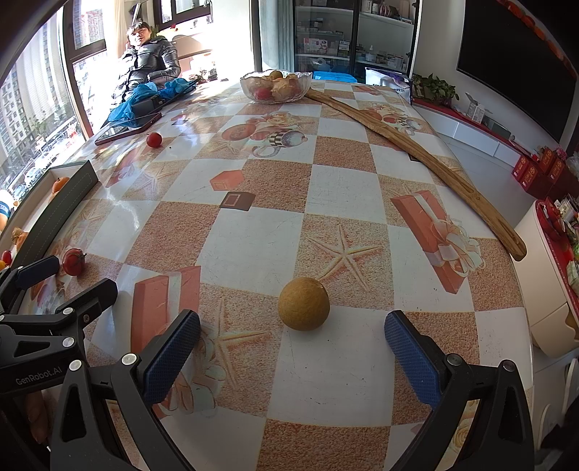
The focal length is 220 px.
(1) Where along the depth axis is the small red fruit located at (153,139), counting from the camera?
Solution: 8.9 inches
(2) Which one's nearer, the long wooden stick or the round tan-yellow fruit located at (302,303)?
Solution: the round tan-yellow fruit
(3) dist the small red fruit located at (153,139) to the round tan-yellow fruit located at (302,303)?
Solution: 11.0 inches
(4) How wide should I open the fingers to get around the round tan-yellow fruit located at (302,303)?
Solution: 0.9 inches
